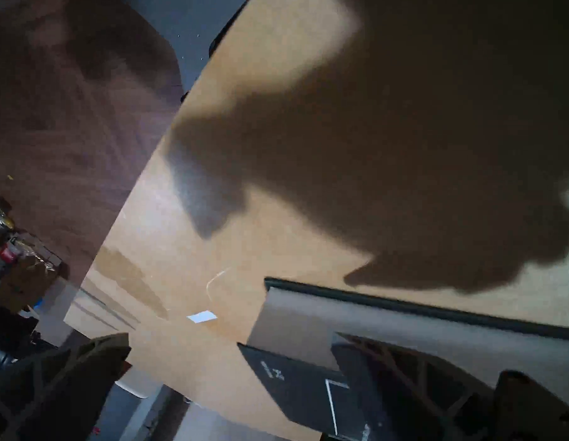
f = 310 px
Question: Which of these two is further from the camera: point (88, 240), point (300, 277)?
a) point (88, 240) b) point (300, 277)
Answer: a

Question: Which of these two is further from the camera: point (525, 180), point (504, 275)?
a) point (525, 180) b) point (504, 275)
Answer: b

Question: Which of these two is further from the camera: point (127, 322), point (204, 188)?
a) point (204, 188) b) point (127, 322)
Answer: b

Question: Compute the depth of point (123, 275) in camera coordinates.
a) 526 mm b) 1099 mm c) 251 mm
Answer: c

